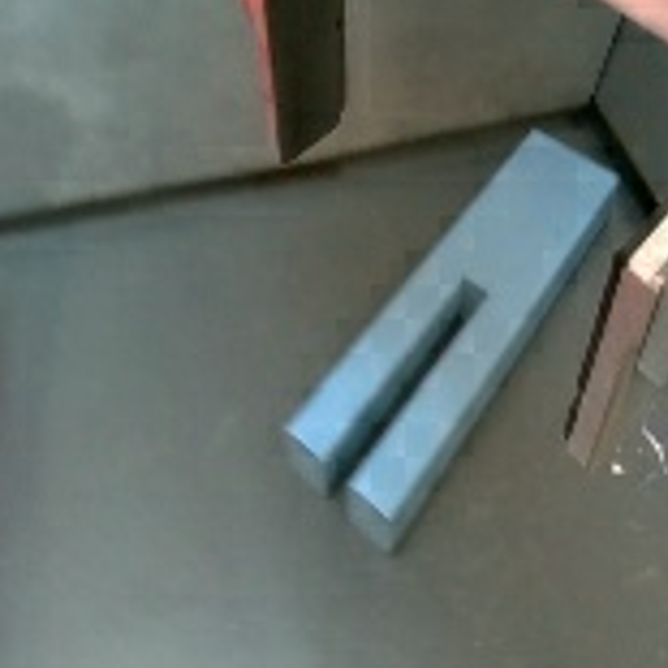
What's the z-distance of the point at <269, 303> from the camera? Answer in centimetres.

25 cm.

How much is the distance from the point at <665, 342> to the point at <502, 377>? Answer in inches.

5 in.

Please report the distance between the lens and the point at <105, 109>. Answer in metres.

0.27 m.

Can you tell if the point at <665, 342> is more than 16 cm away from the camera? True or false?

False.

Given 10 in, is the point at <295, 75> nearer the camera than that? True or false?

True.

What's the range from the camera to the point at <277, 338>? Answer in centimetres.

24 cm.

